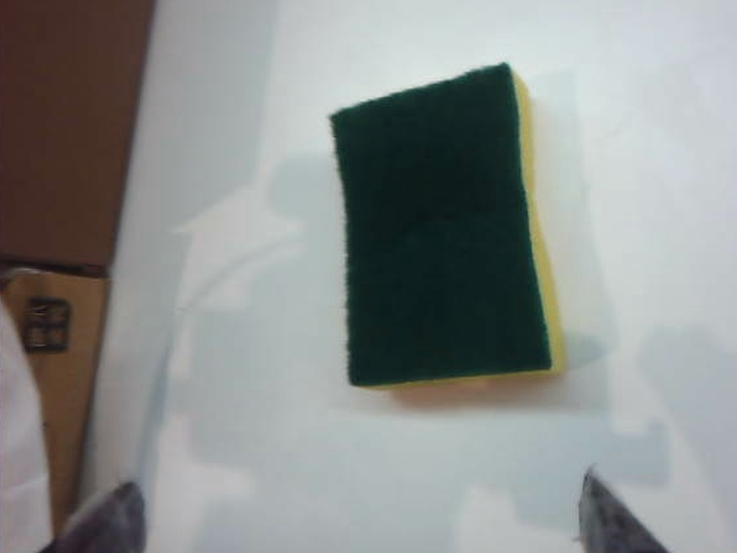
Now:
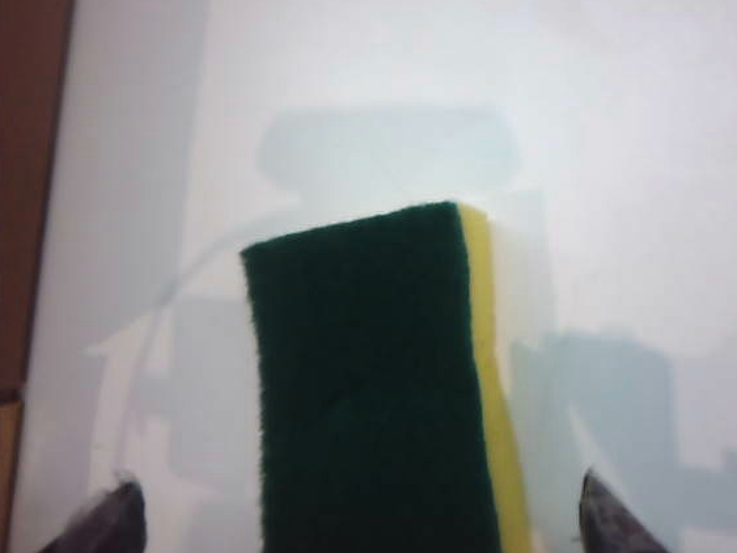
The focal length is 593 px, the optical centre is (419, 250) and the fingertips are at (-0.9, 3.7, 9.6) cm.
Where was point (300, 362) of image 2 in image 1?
[378, 199]
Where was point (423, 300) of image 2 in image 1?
[482, 142]
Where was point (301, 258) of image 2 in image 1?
[381, 117]
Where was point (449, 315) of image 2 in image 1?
[504, 150]
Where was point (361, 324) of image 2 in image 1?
[431, 165]
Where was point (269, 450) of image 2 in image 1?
[352, 268]
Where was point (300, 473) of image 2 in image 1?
[378, 283]
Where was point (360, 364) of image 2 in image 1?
[429, 197]
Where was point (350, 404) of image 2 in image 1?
[419, 228]
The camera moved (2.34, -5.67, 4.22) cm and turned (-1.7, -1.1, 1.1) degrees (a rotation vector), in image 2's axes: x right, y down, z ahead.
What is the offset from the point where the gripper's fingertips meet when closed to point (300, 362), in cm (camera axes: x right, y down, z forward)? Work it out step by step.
Match in image 1: (378, 199)
Lens distortion: small
Without the rotation = (378, 199) rotated by (1.7, 1.1, -1.1) degrees = (388, 182)
Shift in y = 182 − 362 = -180 px
Pixels from centre = 182 − 250 = -68 px
Depth = (focal length × move down − pixels from centre × move ahead) / shift = (593 × (-5.67) − (-68) × 4.22) / (-180) = (-3362.31 − (-286.96)) / (-180) = -3075.35 / (-180) = 17.1 cm
Right of the camera = (x − centre x) × depth / focal length = (300 − 419) × 17.1 / 593 = -3.4 cm
Down from the camera = (y − centre y) × depth / focal length = (362 − 250) × 17.1 / 593 = 3.2 cm
From the fingertips = (right, down, depth) − fingertips = (-3.4, 3.2, 17.1) − (-0.9, 3.7, 9.6) = (-2.5, -0.5, 7.5) cm
Between the fingers? no
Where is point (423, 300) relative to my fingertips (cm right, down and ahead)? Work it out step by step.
Match in image 1: (482, 142)
Lens distortion: small
Without the rotation = (482, 142) rotated by (1.7, 1.1, -1.1) degrees = (492, 122)
Shift in y = 122 − 300 = -178 px
Pixels from centre = 122 − 250 = -128 px
Depth = (focal length × move down − pixels from centre × move ahead) / shift = (593 × (-5.67) − (-128) × 4.22) / (-178) = (-3362.31 − (-540.16)) / (-178) = -2822.15 / (-178) = 15.9 cm
Right of the camera = (x − centre x) × depth / focal length = (423 − 419) × 15.9 / 593 = 0.1 cm
Down from the camera = (y − centre y) × depth / focal length = (300 − 250) × 15.9 / 593 = 1.3 cm
From the fingertips = (right, down, depth) − fingertips = (0.1, 1.3, 15.9) − (-0.9, 3.7, 9.6) = (1.0, -2.4, 6.3) cm
Between the fingers? no
